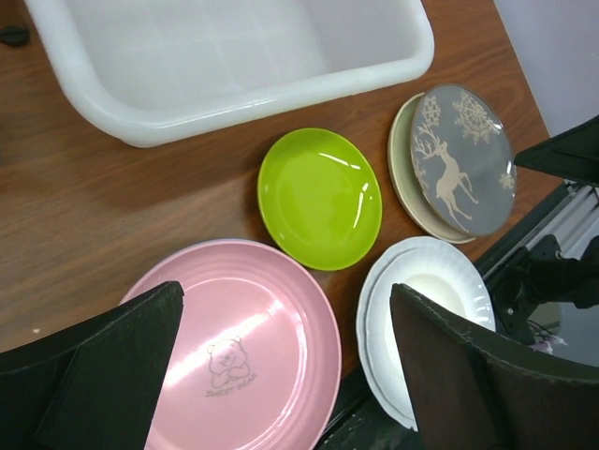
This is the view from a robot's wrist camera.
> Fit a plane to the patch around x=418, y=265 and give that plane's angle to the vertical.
74 degrees
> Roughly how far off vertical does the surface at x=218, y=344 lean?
89 degrees
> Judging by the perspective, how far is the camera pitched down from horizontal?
61 degrees
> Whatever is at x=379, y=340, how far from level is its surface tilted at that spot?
22 degrees
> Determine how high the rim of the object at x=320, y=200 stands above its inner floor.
1.5 centimeters
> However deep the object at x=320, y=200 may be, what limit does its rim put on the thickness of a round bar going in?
13.8 centimeters
